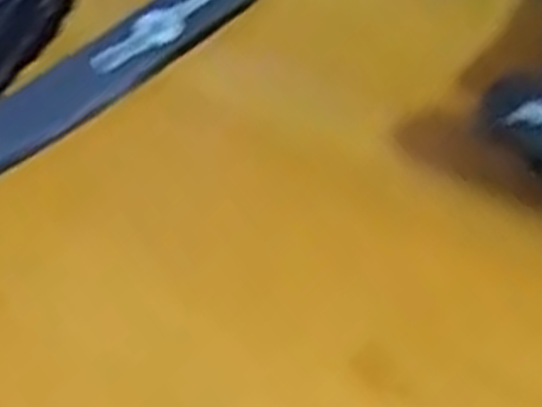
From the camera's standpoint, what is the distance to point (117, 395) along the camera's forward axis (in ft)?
1.05

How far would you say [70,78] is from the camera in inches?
14.45

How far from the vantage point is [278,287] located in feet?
1.13

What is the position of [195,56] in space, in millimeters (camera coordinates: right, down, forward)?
(-24, -47, 389)

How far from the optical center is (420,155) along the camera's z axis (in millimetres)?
377

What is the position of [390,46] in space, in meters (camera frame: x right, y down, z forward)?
(0.038, -0.050, 0.400)

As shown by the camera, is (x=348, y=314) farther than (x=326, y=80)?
No

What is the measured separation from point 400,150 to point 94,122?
93mm

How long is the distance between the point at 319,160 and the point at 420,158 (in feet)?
0.10

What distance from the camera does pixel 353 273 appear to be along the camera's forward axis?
1.149ft

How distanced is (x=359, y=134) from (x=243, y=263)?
0.06m

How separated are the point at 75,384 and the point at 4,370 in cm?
2.0

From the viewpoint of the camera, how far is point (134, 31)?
38.2 centimetres

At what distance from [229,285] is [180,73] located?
78 mm

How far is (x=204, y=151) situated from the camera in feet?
1.20

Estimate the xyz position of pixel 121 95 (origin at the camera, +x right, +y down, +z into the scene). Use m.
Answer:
(-0.046, -0.033, 0.375)

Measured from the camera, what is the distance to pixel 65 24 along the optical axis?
15.52 inches

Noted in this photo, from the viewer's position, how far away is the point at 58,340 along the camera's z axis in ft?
1.08

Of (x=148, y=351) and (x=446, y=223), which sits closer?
(x=148, y=351)

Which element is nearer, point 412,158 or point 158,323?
point 158,323
